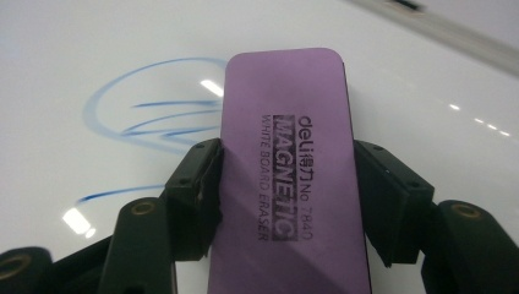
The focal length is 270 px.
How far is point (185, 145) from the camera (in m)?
0.13
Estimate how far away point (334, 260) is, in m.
0.07
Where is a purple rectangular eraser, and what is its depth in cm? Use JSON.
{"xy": [289, 244], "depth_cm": 7.7}
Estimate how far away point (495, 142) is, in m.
0.13
